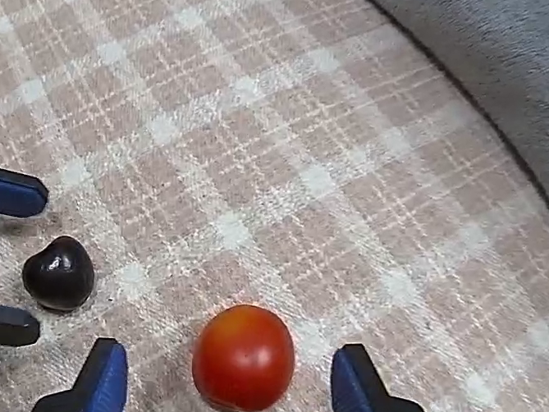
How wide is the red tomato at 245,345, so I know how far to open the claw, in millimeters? 29
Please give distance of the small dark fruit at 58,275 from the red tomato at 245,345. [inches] 2.5
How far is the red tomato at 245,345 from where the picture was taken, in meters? 0.140
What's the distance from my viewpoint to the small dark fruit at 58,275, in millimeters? 155
